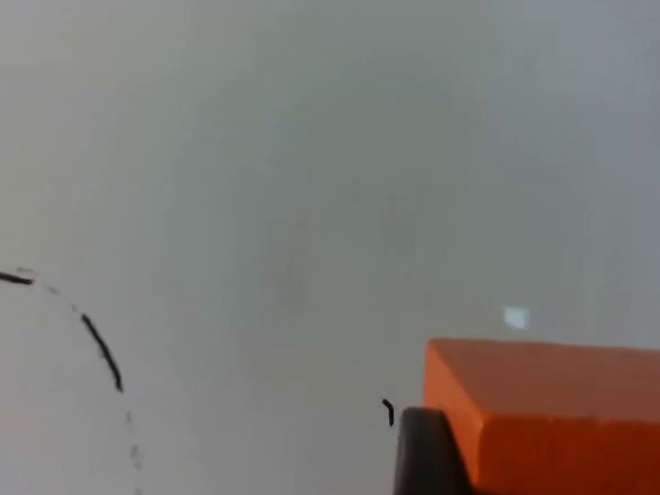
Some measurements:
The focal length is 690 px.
1. Is the distance from the camera to the spot at pixel (587,268) smaller than the distance from the camera to the orange cube @ (555,418)?
no
2. Please estimate how far the orange cube @ (555,418) lies from the spot at pixel (130,107). Tell me briefly.
That's roughly 7.4 inches.
3. Find the distance between the spot at pixel (255,24) and the camera. Tell me briefly.
9.1 inches, roughly.
4. Based on this photo, what's the distance between the spot at pixel (587,268) and the spot at pixel (440,38)? Tell me briefly.
Approximately 3.5 inches.
5. How far from the spot at pixel (255,24) is the spot at pixel (412,56)? Tell me briefly.
Looks like 2.1 inches.
